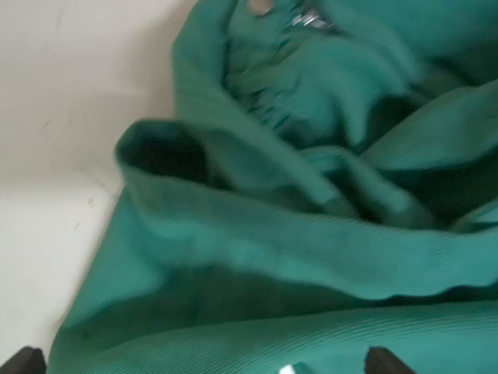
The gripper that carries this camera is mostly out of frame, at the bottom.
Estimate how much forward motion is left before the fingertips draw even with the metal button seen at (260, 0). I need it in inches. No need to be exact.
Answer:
7 in.
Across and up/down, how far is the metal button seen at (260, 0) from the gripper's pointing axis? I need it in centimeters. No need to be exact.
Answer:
Right 4 cm; up 9 cm.
